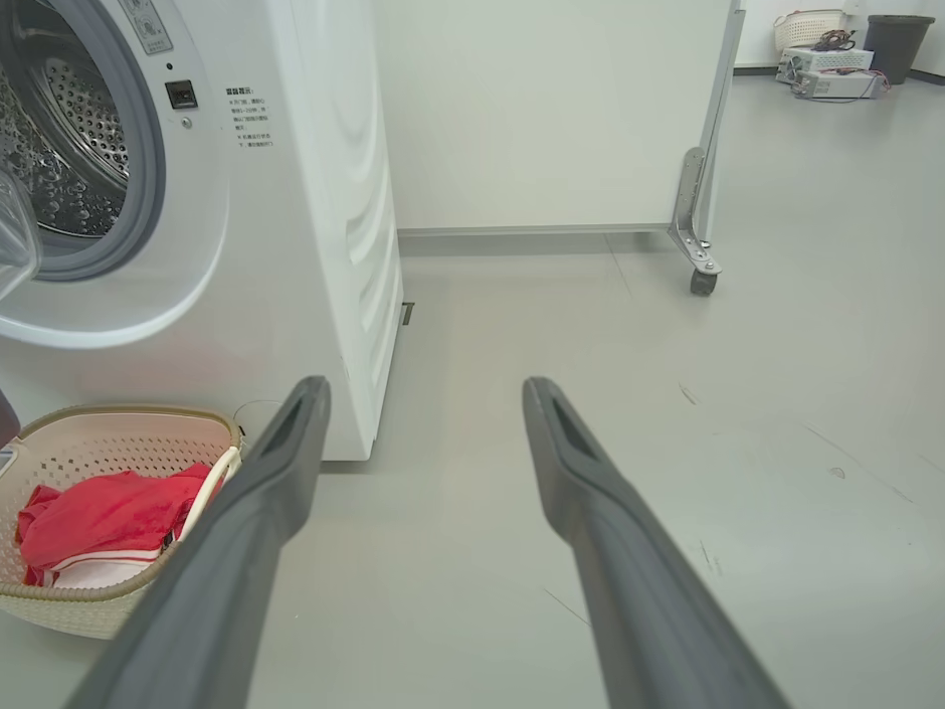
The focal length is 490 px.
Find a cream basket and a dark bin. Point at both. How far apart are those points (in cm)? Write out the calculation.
Cream basket: at (66, 604), depth ≈ 44.8 cm
Dark bin: at (900, 34), depth ≈ 221.2 cm
Difference in the image plane ≈ 337.5 cm
Depth difference = 221.2 - 44.8 = 176.4 cm
Total distance = √(difference in the image plane² + depth difference²) = √(337.5² + 176.4²) = 380.8 cm
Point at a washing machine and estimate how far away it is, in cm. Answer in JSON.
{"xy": [287, 234], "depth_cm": 46.5}
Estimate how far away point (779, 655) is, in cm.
42.4
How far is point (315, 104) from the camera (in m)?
0.446
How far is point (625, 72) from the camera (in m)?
0.863
